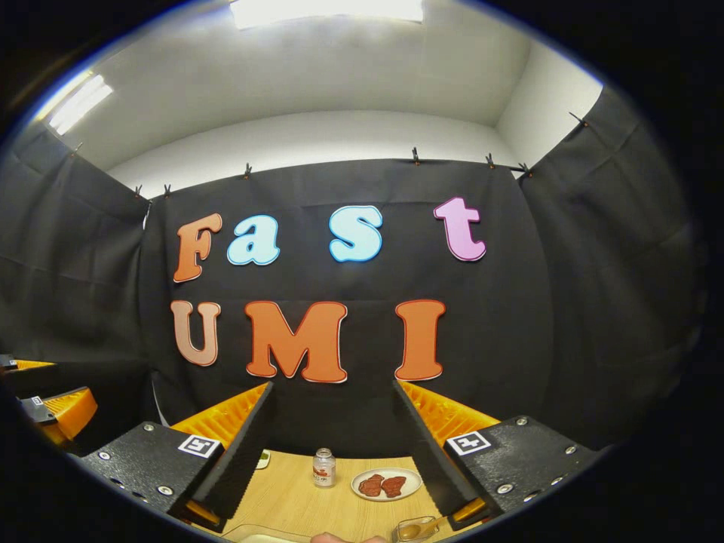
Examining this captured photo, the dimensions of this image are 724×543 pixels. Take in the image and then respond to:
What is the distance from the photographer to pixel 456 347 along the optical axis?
27.61 inches

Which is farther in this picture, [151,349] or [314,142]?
[314,142]

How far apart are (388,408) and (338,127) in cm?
216.8

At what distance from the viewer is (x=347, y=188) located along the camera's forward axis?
2.882ft

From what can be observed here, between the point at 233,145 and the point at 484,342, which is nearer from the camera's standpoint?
the point at 484,342

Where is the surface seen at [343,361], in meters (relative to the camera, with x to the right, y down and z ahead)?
(-0.051, 0.311, 0.690)

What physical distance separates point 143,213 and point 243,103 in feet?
5.05

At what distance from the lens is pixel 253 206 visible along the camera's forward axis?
0.85 metres

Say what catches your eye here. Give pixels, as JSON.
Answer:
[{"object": "small jar", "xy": [323, 467]}, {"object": "plate", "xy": [386, 484]}, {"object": "glass bowl", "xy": [415, 528]}]

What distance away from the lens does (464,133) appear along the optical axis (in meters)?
1.84

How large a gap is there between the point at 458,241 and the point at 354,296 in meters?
0.43

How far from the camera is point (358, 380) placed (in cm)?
67.2

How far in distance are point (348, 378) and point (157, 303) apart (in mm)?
829

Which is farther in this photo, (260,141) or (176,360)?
(260,141)

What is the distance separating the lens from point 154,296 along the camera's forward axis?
71.7 centimetres

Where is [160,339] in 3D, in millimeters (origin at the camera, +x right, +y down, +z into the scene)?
(-815, 319, 696)

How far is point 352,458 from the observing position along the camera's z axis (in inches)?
22.96

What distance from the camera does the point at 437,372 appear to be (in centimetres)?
67.4
